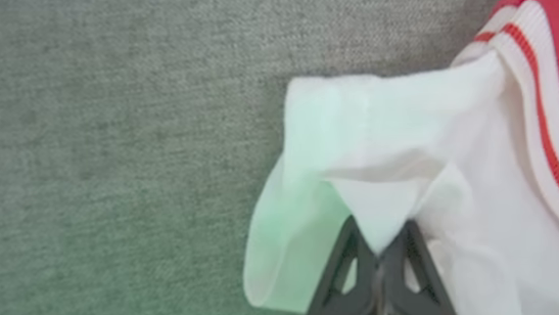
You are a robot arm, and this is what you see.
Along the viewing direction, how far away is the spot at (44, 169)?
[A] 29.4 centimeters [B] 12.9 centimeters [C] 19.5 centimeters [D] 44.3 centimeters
[B]
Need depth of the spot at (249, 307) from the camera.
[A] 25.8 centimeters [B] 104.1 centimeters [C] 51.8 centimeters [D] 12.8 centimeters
[D]
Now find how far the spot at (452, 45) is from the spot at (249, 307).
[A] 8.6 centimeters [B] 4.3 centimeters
[A]
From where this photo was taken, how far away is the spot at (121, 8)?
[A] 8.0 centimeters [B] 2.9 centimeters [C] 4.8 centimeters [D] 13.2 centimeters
[D]
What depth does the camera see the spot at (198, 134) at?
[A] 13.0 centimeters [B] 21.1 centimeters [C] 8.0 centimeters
[A]
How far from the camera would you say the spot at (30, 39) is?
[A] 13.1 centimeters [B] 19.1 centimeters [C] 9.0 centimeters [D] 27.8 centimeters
[A]
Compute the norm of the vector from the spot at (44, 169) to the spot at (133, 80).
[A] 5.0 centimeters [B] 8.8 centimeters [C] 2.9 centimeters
[C]
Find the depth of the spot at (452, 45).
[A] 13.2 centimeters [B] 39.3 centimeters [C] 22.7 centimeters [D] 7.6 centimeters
[A]
